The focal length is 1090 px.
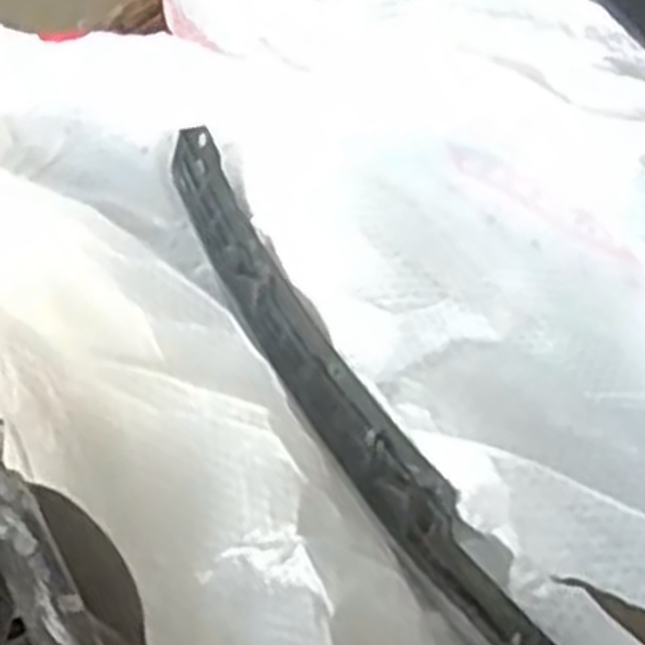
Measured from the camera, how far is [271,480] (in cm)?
80.0

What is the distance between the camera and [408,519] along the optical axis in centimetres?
82.0

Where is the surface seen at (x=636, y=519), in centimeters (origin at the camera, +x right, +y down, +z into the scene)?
(22.2, 14.0, 79.1)

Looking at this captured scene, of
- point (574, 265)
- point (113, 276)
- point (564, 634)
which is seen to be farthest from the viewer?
point (574, 265)

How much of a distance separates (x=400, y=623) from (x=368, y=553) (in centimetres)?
5.2

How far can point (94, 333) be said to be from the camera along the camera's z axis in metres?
0.836

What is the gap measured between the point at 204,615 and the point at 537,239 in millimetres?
449

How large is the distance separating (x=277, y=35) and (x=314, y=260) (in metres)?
0.208

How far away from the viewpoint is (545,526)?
0.781 metres

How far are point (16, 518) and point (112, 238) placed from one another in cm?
68.4

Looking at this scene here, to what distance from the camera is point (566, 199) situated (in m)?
1.000

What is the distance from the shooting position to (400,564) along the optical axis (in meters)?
0.812

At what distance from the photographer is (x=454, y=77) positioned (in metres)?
0.997

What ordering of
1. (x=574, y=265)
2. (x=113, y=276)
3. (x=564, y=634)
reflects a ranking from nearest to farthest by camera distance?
(x=564, y=634)
(x=113, y=276)
(x=574, y=265)

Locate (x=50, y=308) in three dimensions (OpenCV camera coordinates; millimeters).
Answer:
(-209, -11, 833)

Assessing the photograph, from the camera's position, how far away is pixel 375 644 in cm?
73.6

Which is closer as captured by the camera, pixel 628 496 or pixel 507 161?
pixel 628 496

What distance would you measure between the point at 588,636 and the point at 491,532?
0.093 meters

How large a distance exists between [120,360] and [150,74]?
0.287 m

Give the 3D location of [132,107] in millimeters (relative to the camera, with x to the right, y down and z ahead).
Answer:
(-174, -197, 992)

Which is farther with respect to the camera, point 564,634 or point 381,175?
point 381,175

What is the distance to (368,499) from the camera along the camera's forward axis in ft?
2.745
